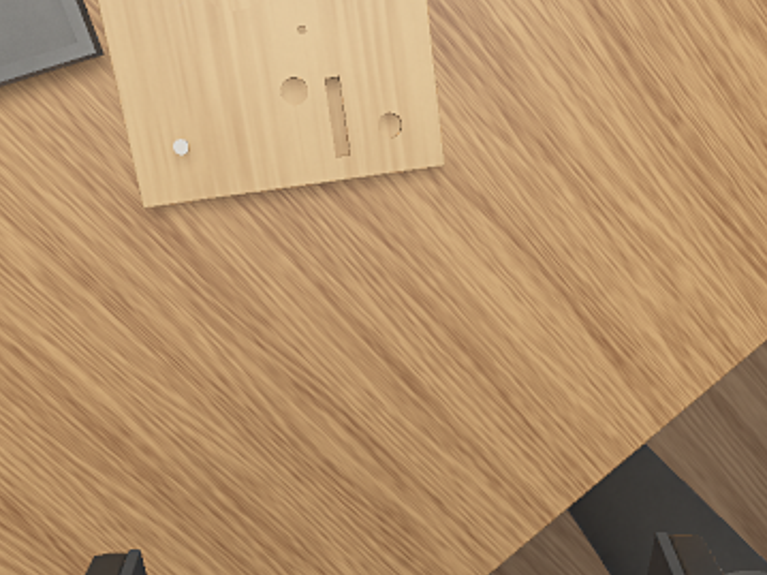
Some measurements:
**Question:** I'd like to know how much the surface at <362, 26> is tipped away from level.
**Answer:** 0°

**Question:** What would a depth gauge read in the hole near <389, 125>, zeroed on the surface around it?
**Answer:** 0.7 centimetres

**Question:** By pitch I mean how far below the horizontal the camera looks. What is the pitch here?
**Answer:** 77°

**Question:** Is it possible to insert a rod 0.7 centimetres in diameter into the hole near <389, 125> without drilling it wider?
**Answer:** yes

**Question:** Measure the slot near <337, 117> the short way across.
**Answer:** 0.7 centimetres

